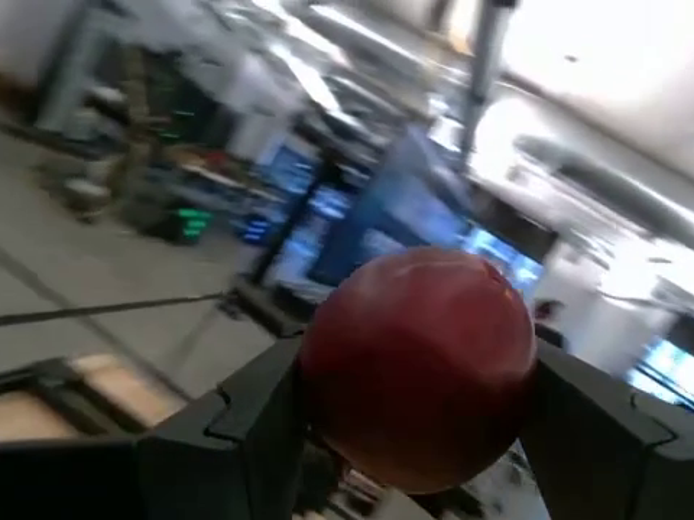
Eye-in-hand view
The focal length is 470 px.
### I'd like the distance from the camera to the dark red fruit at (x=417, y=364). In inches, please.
approx. 3.1 inches

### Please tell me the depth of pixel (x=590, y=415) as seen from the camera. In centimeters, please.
approx. 6.9 centimeters

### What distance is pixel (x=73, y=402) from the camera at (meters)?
approx. 0.643 meters

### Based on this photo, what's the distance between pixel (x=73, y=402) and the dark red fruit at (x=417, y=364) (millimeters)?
approx. 704 millimeters

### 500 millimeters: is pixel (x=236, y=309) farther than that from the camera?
yes

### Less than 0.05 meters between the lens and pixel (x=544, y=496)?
no

